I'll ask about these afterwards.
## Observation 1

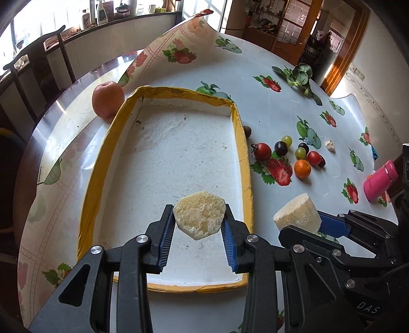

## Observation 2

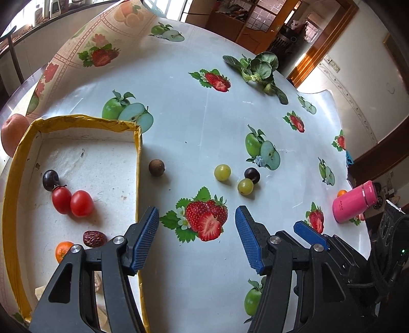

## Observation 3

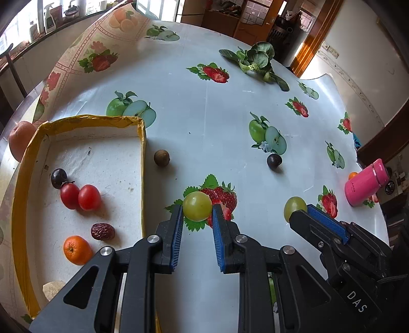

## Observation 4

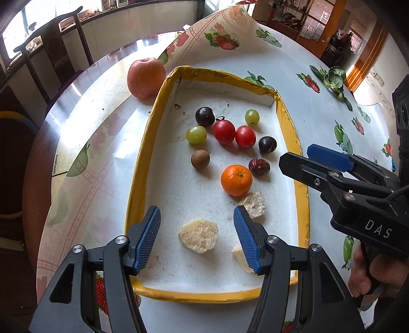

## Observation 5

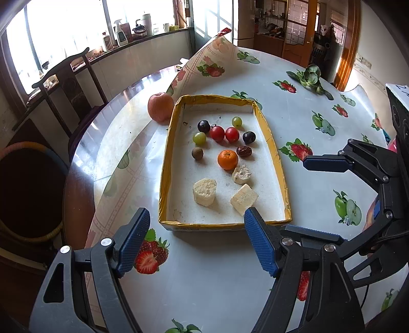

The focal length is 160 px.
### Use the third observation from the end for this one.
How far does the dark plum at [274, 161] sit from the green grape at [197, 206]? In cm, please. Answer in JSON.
{"result_cm": 18}

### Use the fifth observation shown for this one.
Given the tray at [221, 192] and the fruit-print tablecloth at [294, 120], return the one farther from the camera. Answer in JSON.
{"result": "fruit-print tablecloth"}

